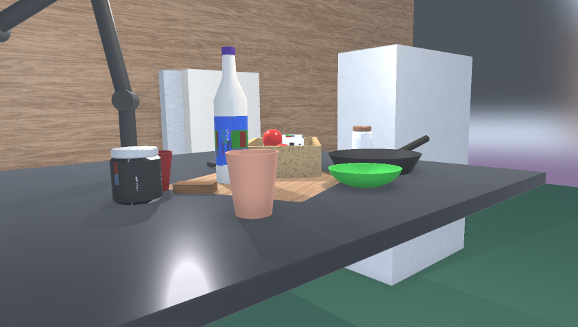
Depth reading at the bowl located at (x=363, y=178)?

765 mm.

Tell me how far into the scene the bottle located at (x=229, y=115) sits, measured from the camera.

853 mm.

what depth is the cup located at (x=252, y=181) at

575 mm.

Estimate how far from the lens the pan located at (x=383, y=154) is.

1124 mm.

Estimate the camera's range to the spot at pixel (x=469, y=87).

2311 mm.

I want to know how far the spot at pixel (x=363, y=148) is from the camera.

1171 mm.

